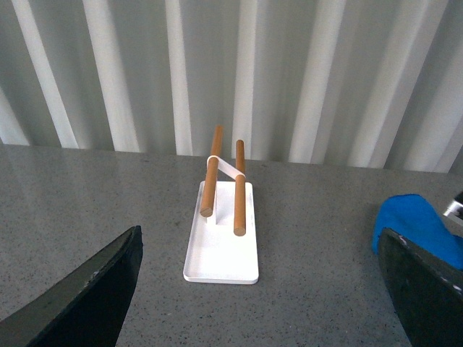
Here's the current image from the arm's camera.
**How far are the fingers' ends from the blue towel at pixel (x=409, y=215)? A rough figure will do.**
About 43cm straight-line.

**Distance and direction, both horizontal and vertical, from the gripper's aim to the white tray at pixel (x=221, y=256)? A rough figure will do.**
It needs 2cm left and 26cm down.

**Tell me the along-axis distance from the gripper's tips to the white tray. A rough figure will do.**
25cm from the fingertips.

